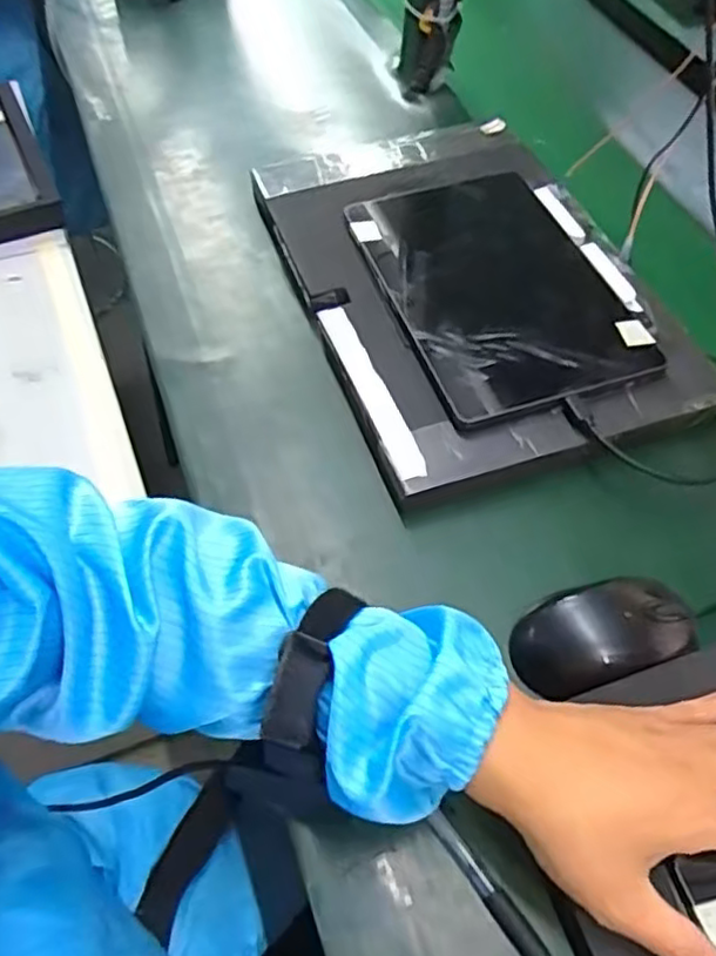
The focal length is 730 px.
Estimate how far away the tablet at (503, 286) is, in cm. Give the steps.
Opposite edges: (345, 209), (663, 367)
Actual span ~ 28.6 cm
Span in the image = sqrt((663 - 345)**2 + (367 - 209)**2) = 355 px
Depth = focal length * actual span / span in the image = 730 * 28.6 / 355 = 58.8 cm
